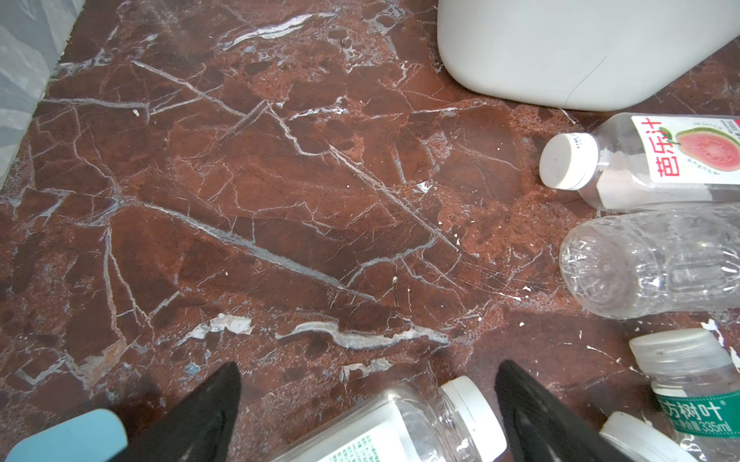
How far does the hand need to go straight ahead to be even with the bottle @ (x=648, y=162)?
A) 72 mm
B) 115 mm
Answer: B) 115 mm
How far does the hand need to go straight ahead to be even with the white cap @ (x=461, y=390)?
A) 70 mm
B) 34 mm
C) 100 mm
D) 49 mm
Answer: B) 34 mm
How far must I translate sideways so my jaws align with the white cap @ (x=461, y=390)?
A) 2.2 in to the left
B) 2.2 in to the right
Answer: B) 2.2 in to the right
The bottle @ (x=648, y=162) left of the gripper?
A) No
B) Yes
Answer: A) No
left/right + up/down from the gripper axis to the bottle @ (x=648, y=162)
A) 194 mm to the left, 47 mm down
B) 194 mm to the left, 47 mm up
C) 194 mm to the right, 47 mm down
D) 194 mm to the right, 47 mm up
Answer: D) 194 mm to the right, 47 mm up
